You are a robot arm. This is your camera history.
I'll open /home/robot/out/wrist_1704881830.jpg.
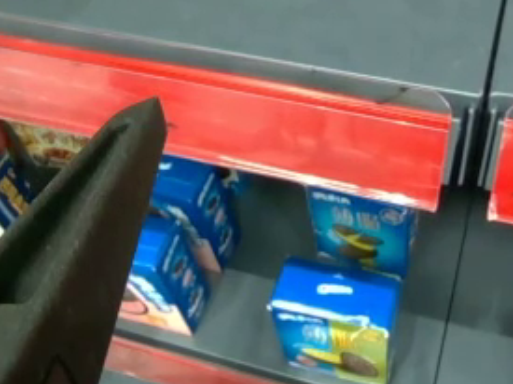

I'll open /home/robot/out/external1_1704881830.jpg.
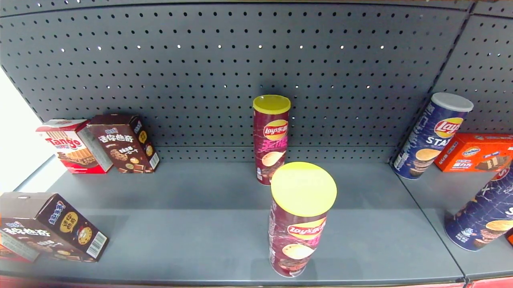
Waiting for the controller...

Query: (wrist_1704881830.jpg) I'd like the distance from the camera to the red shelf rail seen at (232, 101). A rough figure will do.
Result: 25 centimeters from the camera.
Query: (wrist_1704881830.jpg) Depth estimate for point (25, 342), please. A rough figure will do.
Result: It's 8 centimeters away.
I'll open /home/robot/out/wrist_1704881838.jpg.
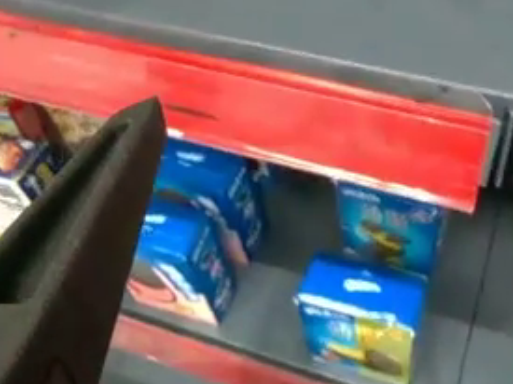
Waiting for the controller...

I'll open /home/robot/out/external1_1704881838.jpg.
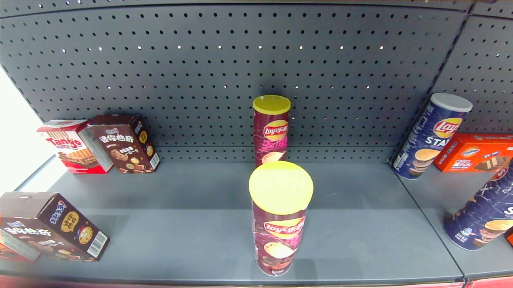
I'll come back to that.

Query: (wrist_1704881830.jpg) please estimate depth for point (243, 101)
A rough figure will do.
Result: About 25 centimeters.
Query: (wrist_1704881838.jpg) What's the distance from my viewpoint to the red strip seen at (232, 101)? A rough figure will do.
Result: It's 26 centimeters away.
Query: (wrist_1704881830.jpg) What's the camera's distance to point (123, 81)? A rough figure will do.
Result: That's 27 centimeters.
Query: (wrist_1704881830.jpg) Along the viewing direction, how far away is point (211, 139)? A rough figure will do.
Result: Maybe 26 centimeters.
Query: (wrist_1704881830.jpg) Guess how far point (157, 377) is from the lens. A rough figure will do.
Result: Close to 60 centimeters.
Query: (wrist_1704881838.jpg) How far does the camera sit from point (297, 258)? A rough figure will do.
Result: Around 60 centimeters.
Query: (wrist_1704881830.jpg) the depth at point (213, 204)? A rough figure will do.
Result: That's 55 centimeters.
